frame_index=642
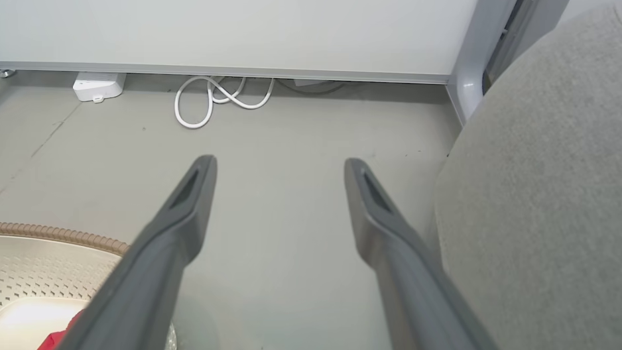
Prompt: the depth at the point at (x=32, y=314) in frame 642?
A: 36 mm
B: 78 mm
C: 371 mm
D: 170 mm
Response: C: 371 mm

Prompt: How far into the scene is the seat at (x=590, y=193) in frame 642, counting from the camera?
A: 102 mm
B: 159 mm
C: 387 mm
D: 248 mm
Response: B: 159 mm

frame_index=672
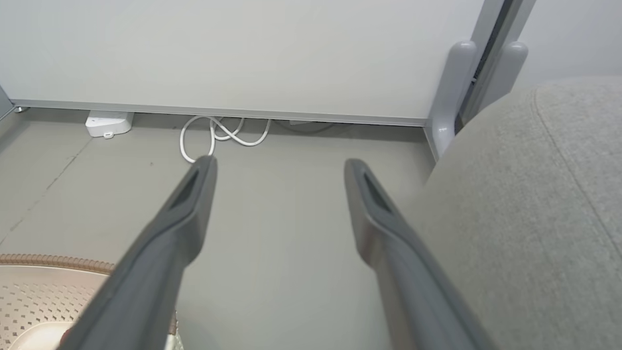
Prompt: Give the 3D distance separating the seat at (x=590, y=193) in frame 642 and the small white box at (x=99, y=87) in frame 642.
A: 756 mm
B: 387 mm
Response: A: 756 mm

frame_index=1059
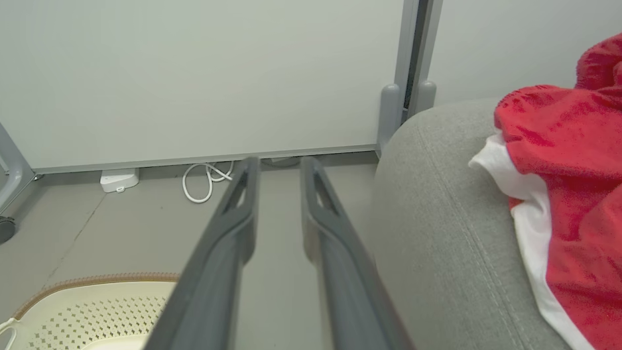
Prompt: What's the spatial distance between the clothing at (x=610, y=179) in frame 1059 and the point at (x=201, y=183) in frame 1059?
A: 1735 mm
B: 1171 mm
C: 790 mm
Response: C: 790 mm

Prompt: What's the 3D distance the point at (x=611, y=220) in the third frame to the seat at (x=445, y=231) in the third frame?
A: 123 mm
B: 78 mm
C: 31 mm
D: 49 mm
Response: A: 123 mm

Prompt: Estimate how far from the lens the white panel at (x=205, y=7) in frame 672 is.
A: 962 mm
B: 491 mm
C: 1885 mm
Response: B: 491 mm

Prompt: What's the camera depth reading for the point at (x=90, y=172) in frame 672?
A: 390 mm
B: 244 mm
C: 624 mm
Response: C: 624 mm

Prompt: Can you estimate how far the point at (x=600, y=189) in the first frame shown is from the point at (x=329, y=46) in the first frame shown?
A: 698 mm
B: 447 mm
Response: B: 447 mm

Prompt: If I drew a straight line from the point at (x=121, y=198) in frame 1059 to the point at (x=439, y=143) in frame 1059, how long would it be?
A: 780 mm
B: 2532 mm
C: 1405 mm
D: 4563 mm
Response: A: 780 mm

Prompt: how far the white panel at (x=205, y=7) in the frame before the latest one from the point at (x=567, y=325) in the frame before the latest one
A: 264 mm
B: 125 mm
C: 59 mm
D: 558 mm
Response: D: 558 mm

